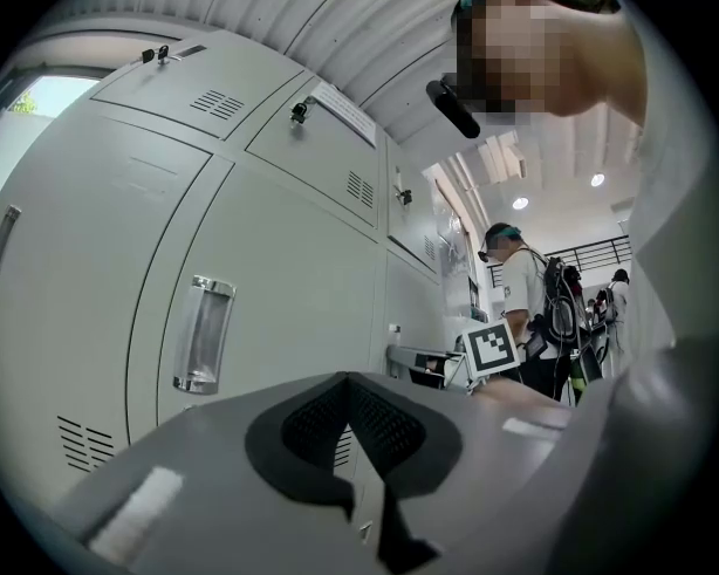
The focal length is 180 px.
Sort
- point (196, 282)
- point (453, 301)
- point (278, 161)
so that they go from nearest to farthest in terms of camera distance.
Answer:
point (196, 282) → point (278, 161) → point (453, 301)

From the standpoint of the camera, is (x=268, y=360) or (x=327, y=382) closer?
(x=327, y=382)

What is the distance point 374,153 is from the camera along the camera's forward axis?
39.7cm

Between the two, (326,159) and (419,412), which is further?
(326,159)

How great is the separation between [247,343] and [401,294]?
0.29m

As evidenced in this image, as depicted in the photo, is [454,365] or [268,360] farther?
[454,365]

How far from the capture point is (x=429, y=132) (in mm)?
1203

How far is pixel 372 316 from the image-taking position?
29.1 cm

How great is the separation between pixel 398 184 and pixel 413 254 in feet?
0.67

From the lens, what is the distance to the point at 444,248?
0.69 meters

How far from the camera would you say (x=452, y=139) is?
111.4cm

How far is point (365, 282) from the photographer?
291 mm

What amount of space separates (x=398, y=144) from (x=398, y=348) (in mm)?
1917

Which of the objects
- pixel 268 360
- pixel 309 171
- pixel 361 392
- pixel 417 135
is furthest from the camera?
pixel 417 135

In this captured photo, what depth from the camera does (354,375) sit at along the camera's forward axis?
0.10 meters

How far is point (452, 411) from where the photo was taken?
0.06 metres

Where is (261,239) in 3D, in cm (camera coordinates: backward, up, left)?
(-18.3, 5.6, 11.2)

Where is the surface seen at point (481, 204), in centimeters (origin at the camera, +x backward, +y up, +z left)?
(-489.7, 273.8, -404.8)

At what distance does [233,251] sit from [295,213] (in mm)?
97

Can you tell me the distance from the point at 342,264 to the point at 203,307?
0.611 feet

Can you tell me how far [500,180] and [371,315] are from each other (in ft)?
21.26

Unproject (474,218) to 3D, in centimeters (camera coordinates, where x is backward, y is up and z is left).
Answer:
(-525.8, 236.0, -395.3)

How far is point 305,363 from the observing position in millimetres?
195
